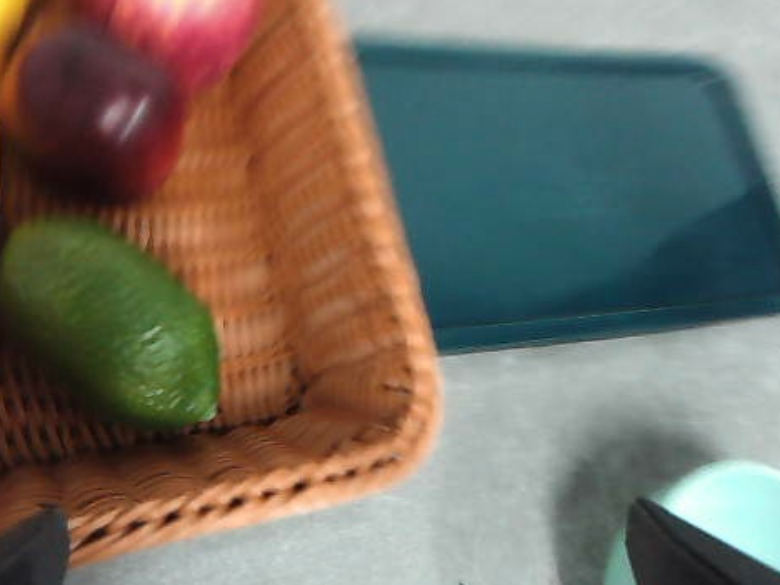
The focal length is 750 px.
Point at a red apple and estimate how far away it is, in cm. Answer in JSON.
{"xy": [180, 0], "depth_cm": 26.5}
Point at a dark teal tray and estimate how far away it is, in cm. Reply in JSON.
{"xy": [584, 195], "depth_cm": 39.3}
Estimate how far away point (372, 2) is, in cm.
38.7
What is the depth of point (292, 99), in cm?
30.2
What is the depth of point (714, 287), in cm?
40.6
